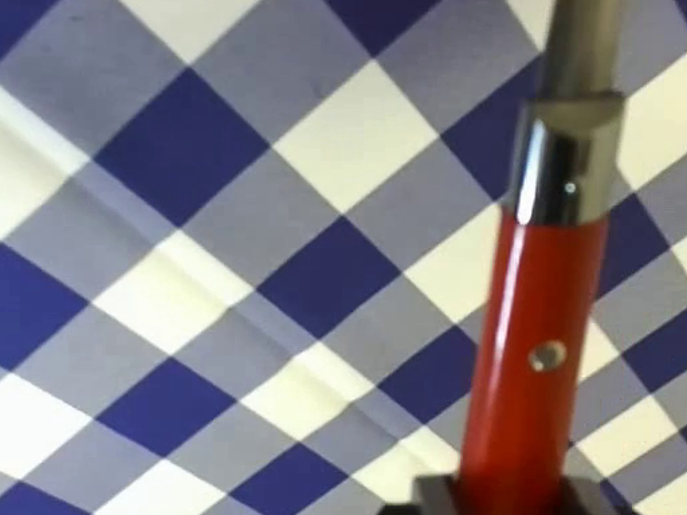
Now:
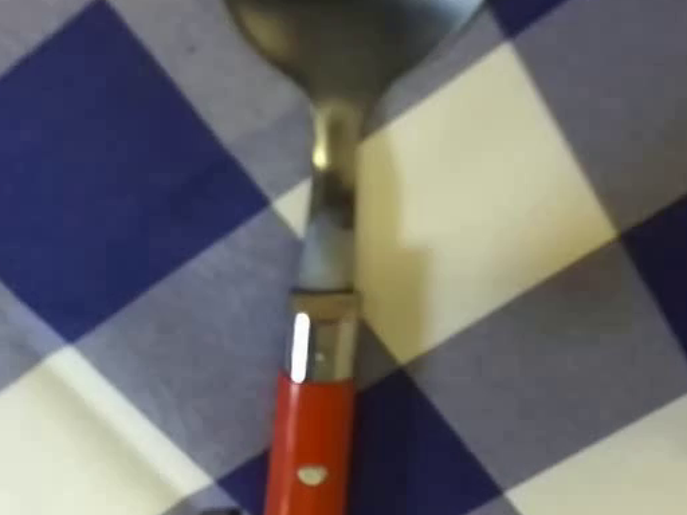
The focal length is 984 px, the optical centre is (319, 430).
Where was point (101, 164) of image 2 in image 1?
out of view
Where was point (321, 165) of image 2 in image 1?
out of view
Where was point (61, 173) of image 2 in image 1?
out of view
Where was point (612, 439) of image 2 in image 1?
out of view
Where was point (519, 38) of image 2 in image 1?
out of view
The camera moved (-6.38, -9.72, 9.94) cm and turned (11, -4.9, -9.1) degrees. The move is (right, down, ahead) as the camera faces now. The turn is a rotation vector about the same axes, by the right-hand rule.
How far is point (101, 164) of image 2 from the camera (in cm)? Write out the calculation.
Match in image 1: out of view, so can't triangulate
Depth by eye ≈ 15.8 cm
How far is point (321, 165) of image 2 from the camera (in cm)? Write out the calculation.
Match in image 1: out of view, so can't triangulate
Depth by eye ≈ 16.0 cm
